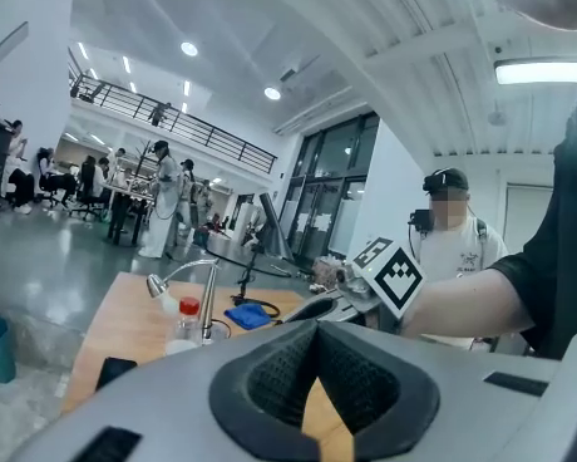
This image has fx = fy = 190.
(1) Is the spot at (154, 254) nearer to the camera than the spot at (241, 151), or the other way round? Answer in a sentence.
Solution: That's the spot at (154, 254).
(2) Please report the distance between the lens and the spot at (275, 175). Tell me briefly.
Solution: Roughly 20.2 ft.
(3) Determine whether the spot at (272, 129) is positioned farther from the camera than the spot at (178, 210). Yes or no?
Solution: Yes.
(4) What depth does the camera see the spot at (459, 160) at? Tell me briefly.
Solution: Looks like 6.7 ft.
